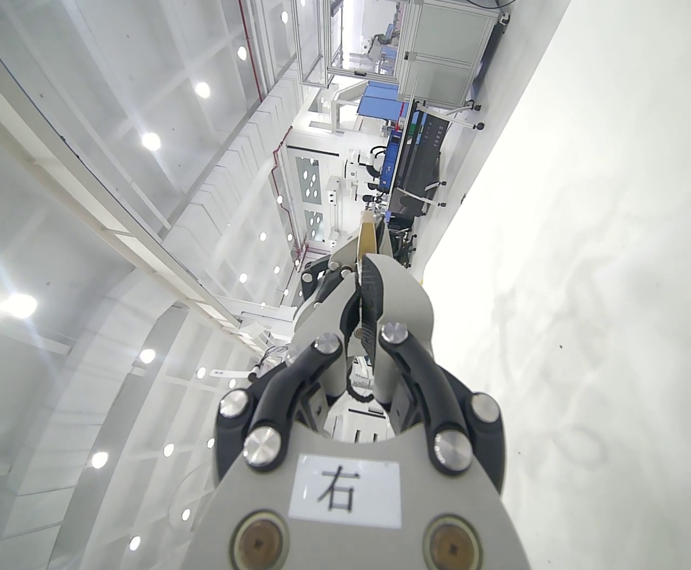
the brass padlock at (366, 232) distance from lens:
18 cm
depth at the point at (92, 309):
274 cm
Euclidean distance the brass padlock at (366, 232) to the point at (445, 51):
344 cm
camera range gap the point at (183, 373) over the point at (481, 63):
130 cm
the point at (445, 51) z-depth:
255 cm
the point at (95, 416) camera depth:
267 cm
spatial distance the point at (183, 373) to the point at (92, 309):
179 cm
